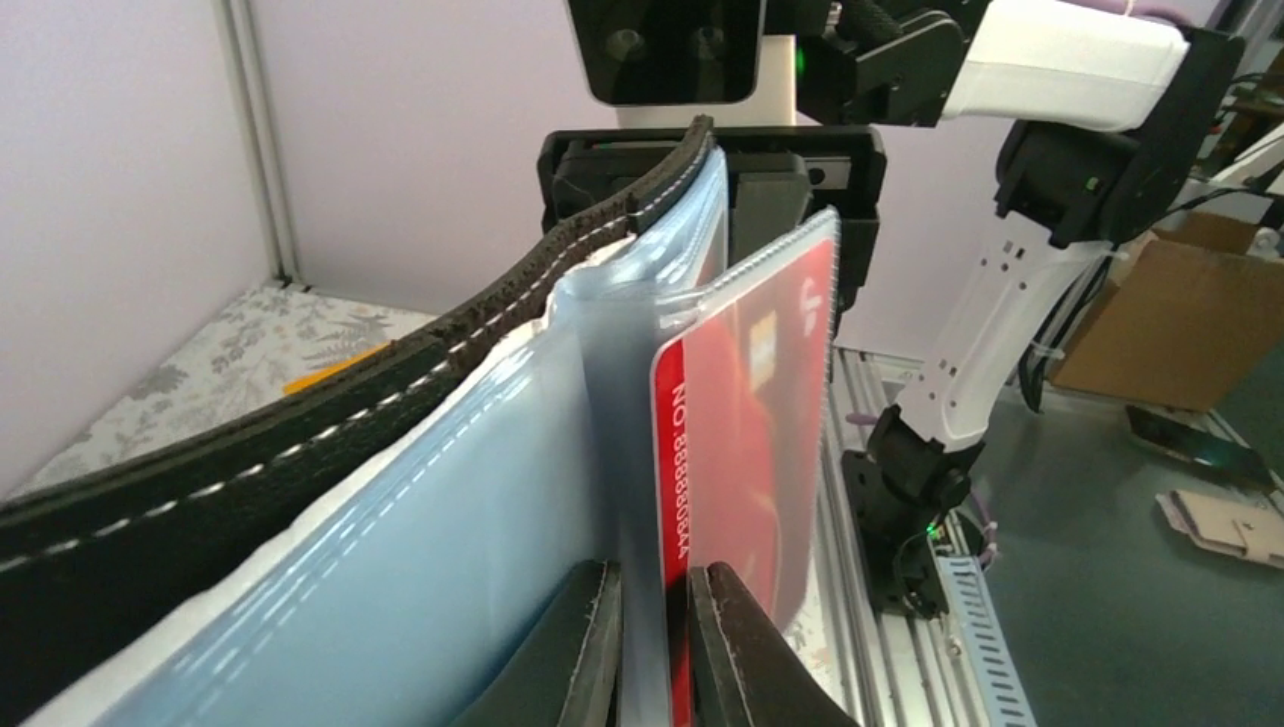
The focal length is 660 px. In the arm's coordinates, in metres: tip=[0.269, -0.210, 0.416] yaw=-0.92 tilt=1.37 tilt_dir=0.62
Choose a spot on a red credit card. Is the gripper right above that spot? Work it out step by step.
Red credit card: at (738, 371)
Where the gripper would land: (657, 598)
Error right in the image ~ 0.009 m
Error up in the image ~ 0.021 m
Image right, in the arm's axes = (cos(yaw), sin(yaw)) = (cos(-0.92), sin(-0.92)) = (0.606, -0.796)
Image up, in the arm's axes = (-sin(yaw), cos(yaw)) = (0.796, 0.606)
Move = error right * image right + error up * image up = 0.009 * (0.606, -0.796) + 0.021 * (0.796, 0.606) = (0.022, 0.006) m
Goal = tip + move = (0.269, -0.210) + (0.022, 0.006) = (0.291, -0.204) m
Length of the move = sqrt(0.022**2 + 0.006**2) = 0.023 m
Lined up (within 0.02 m)? 0.023 >= 0.02, so no
